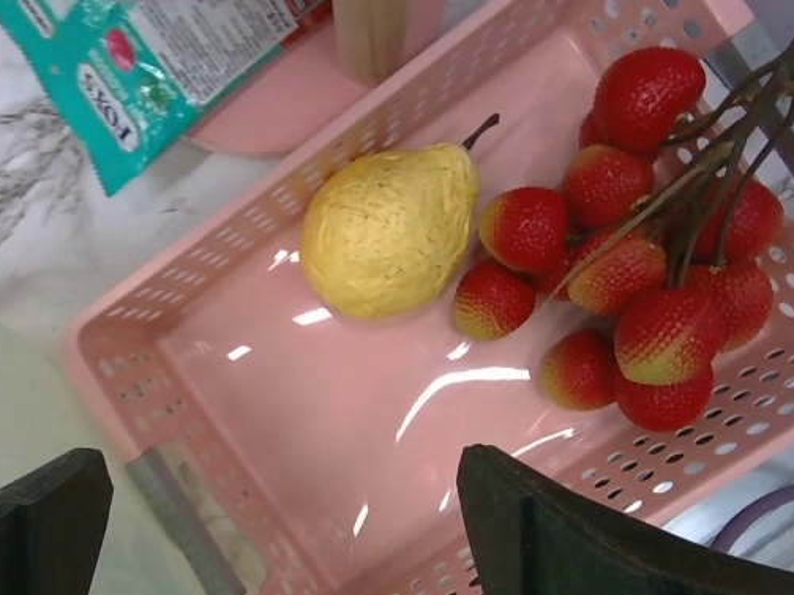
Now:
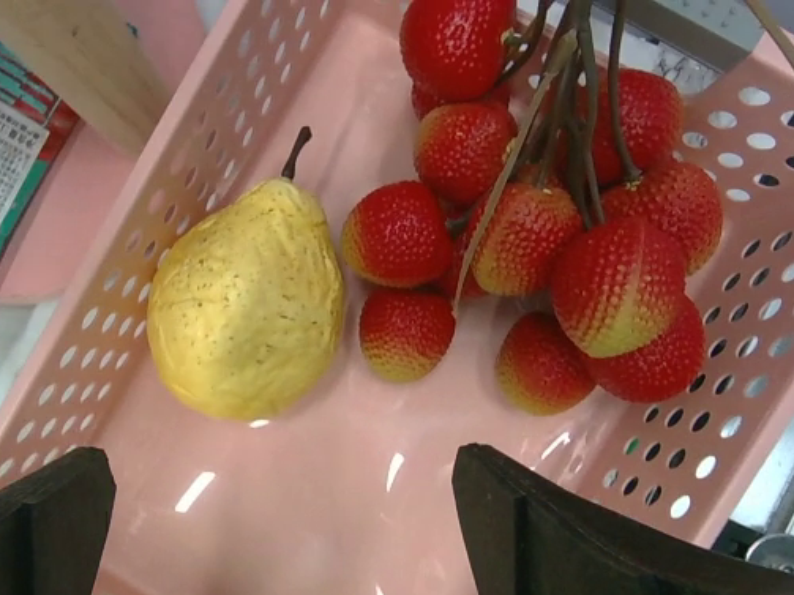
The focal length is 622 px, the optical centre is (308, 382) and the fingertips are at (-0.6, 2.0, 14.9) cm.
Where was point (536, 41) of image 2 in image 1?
[703, 130]
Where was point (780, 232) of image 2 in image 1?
out of view
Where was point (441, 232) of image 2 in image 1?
[560, 241]
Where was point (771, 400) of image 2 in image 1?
[730, 461]
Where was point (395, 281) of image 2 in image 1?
[508, 262]
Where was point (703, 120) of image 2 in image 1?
[790, 243]
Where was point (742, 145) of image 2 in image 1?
out of view
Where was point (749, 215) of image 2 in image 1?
[787, 328]
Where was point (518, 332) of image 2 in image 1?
[575, 338]
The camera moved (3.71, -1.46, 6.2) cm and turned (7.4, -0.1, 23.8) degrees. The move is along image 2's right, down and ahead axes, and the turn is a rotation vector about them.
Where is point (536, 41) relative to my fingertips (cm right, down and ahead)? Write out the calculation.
Same point in image 1: (703, 130)
Lens distortion: small
With the camera's turn undone = (703, 130) rotated by (-7.4, 0.1, -23.8) degrees = (570, 89)
Parallax in y = 89 - 41 = 48 px
Pixels from centre = 89 - 382 = -293 px
Depth = (focal length * move down - pixels from centre * move ahead) / parallax = (622 * (-1.46) - (-293) * 6.2) / 48 = (-908.12 - (-1816.6)) / 48 = 908.48 / 48 = 18.9 cm
Right of the camera ≈ 7.1 cm
Down from the camera ≈ -10.5 cm
From the fingertips = (right, down, depth) - fingertips = (7.1, -10.5, 18.9) - (-0.6, 2.0, 14.9) = (7.7, -12.5, 4.0) cm
Would closing now pinch that exact spot? no
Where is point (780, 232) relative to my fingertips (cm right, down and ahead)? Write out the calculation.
Same point in image 1: out of view, so can't triangulate
Depth by eye ≈ 22.4 cm
Right of the camera ≈ 17.3 cm
Down from the camera ≈ -5.5 cm
From the fingertips = (right, down, depth) - fingertips = (17.3, -5.5, 22.4) - (-0.6, 2.0, 14.9) = (17.9, -7.5, 7.5) cm
Would closing now pinch that exact spot? no
